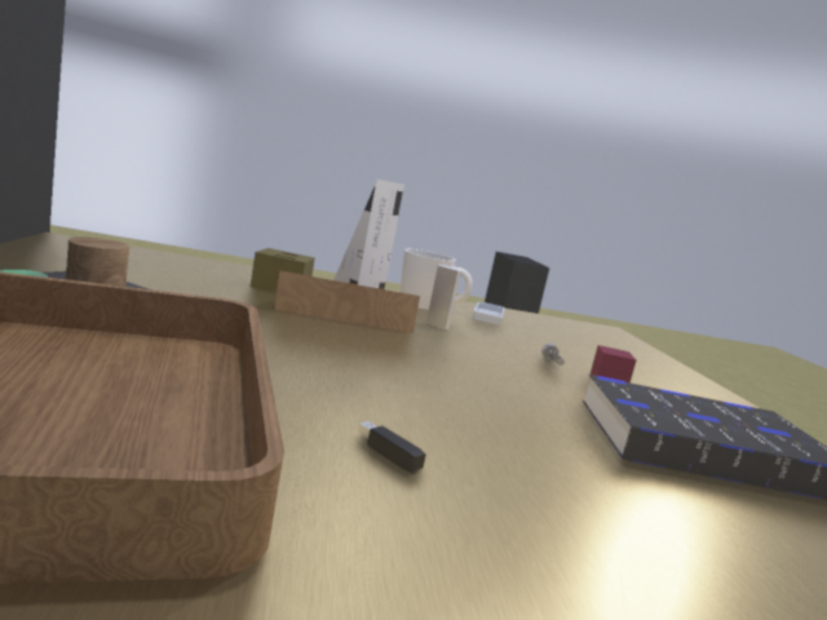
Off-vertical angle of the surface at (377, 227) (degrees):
0
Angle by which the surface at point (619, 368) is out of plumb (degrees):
0
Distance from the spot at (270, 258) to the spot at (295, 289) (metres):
0.10
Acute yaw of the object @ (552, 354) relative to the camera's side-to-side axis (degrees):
83
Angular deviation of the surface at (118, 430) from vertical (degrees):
90
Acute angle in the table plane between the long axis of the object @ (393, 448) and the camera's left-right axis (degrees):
44
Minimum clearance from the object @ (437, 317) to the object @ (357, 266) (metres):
0.07
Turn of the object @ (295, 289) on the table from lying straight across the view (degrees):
4
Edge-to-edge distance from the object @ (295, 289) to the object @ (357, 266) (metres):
0.01
